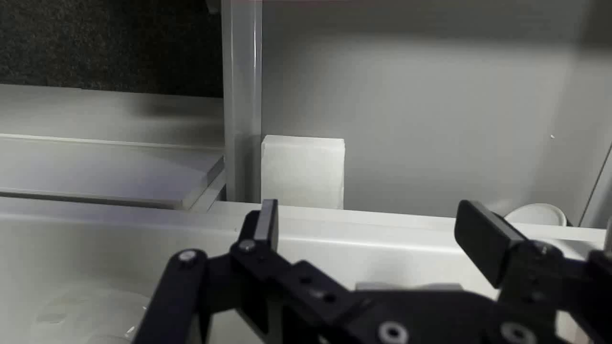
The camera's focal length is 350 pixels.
- Give me the depth of point [586, 266]. No need to be exact.
- 12 cm
- How far away from the viewer does point [103, 83] sit? No need to be exact.
- 108 cm
- Please report the distance between the lens and point [539, 182]. No need to be exact.
- 51 cm
